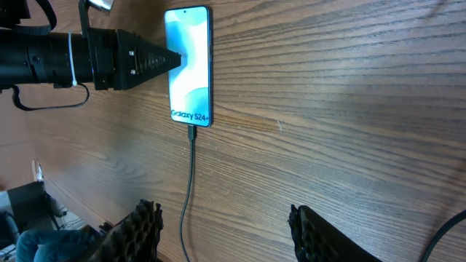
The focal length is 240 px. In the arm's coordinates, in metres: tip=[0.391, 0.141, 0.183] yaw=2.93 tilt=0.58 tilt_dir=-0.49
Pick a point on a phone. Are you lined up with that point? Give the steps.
Phone: pixel (188, 20)
Where the gripper would land: (327, 121)
Gap right in the image ≈ -0.184 m
Gap up in the image ≈ 0.112 m
Image right, in the arm's axes = (cos(yaw), sin(yaw)) = (cos(2.93), sin(2.93)) = (-0.978, 0.210)
Image up, in the arm's axes = (-sin(yaw), cos(yaw)) = (-0.210, -0.978)
Move = gap right × image right + gap up × image up = -0.184 × (-0.978, 0.210) + 0.112 × (-0.210, -0.978) = (0.156, -0.148) m
New position = tip + move = (0.391, 0.141) + (0.156, -0.148) = (0.547, -0.007) m
Distance to move = √(0.156² + (-0.148)²) = 0.215 m
Lined up (within 0.02 m)? 0.215 ≥ 0.02, so no
